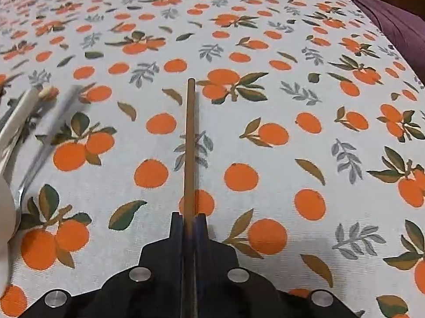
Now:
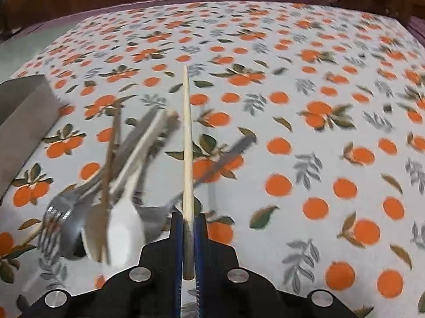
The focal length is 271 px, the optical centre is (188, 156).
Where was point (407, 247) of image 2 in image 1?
[326, 256]
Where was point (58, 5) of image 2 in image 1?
out of view
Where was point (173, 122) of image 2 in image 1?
[50, 100]
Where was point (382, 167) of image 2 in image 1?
[298, 149]
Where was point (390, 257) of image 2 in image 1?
[299, 271]
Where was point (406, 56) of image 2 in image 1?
[346, 24]
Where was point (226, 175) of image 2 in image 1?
[92, 162]
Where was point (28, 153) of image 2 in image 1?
out of view
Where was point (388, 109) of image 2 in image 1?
[314, 78]
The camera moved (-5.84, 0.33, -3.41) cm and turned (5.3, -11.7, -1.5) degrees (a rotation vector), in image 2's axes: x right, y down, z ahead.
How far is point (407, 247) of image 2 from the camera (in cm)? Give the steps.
Match in image 1: (326, 256)
Lens distortion: too large to triangulate
Depth ≈ 13.7 cm
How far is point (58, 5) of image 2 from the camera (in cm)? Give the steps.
Match in image 1: out of view, so can't triangulate
Depth ≈ 138.8 cm
